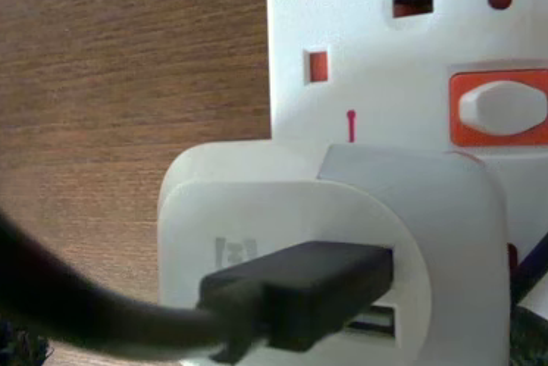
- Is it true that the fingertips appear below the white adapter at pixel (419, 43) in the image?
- yes
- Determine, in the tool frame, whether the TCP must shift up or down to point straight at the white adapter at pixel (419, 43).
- up
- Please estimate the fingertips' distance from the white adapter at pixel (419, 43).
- approx. 6.7 centimeters
